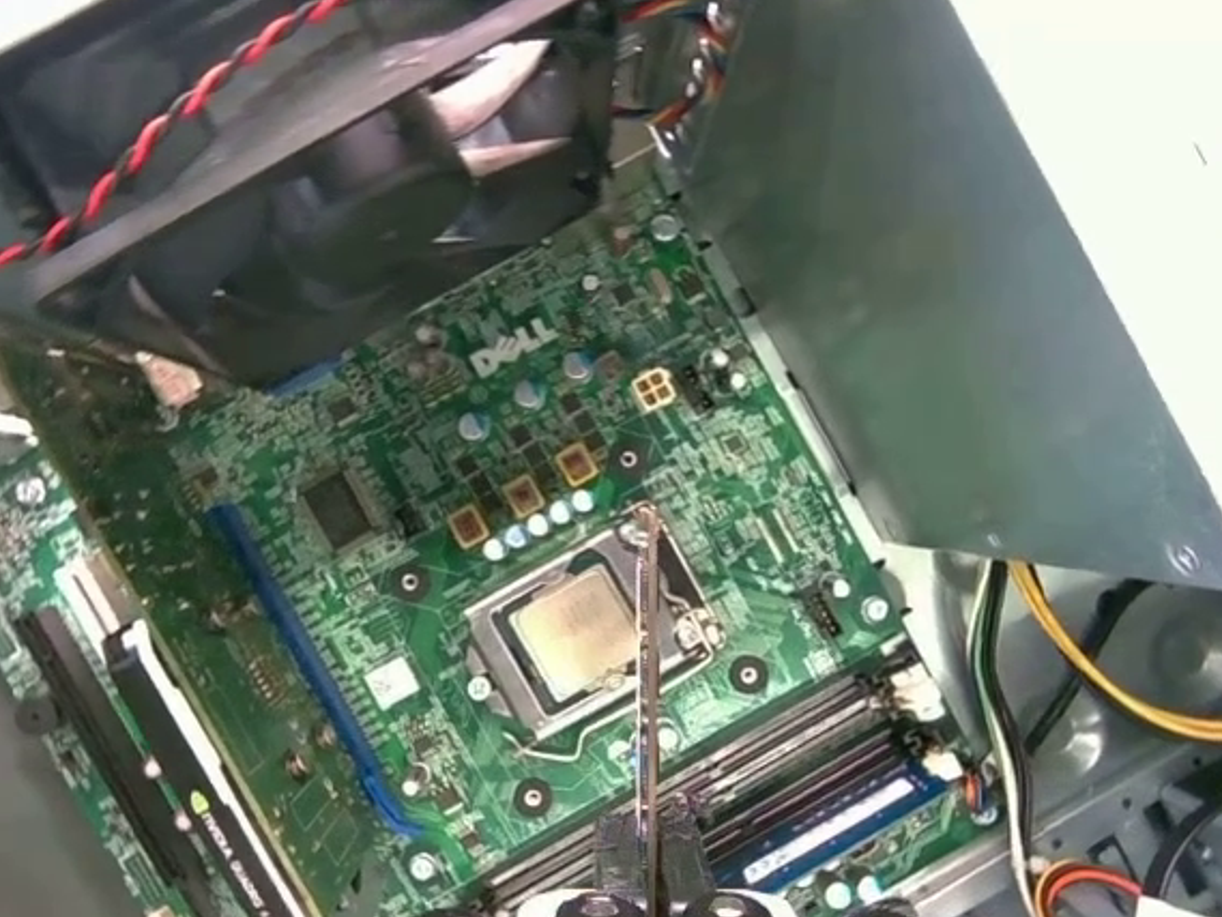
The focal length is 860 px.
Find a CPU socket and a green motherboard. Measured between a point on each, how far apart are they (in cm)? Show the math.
CPU socket: at (557, 638), depth ≈ 25.2 cm
Green motherboard: at (398, 525), depth ≈ 25.5 cm
Gap across the image ≈ 5.8 cm
Depth gap = 25.5 − 25.2 = 0.3 cm
Total distance = √(gap across the image² + depth gap²) = √(5.8² + 0.3²) = 5.8 cm
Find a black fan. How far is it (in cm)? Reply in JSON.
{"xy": [417, 138], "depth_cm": 14.4}
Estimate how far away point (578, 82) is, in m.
0.157
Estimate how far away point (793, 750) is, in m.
0.255
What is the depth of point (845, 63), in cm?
14.9
